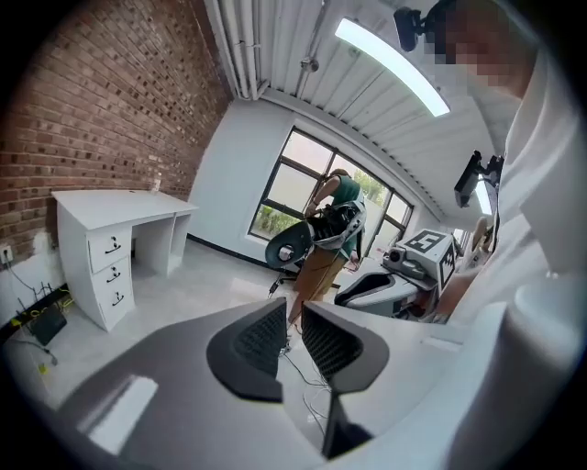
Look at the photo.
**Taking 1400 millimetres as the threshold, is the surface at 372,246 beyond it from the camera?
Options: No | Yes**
Yes

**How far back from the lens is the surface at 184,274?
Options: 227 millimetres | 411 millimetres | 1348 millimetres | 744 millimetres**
1348 millimetres

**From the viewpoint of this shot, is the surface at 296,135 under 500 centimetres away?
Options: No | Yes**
Yes

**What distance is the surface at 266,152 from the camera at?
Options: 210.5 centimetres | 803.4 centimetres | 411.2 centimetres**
210.5 centimetres

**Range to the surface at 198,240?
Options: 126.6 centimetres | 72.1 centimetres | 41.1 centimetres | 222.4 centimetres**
222.4 centimetres

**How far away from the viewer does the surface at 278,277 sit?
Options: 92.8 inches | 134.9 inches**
92.8 inches

